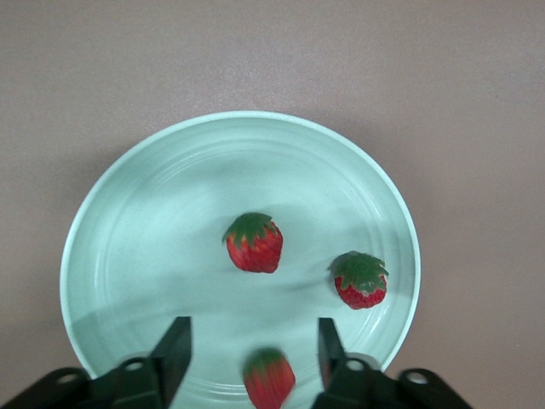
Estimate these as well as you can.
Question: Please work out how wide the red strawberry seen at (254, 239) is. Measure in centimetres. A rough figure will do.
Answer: about 3cm

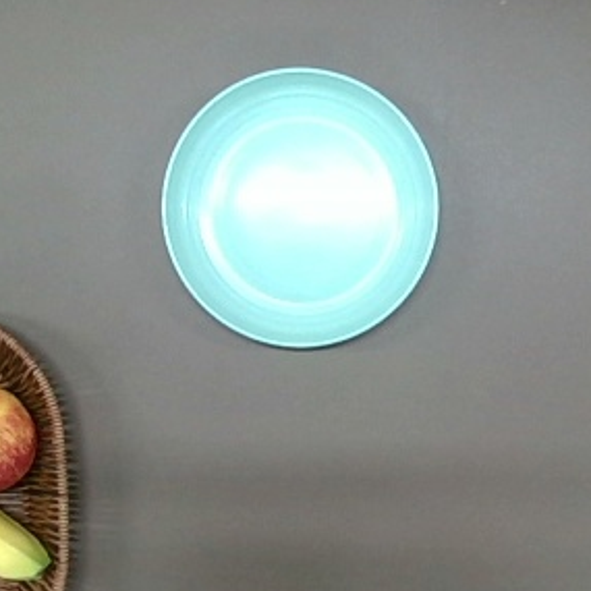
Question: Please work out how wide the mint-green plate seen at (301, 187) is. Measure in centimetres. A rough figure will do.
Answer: about 20cm

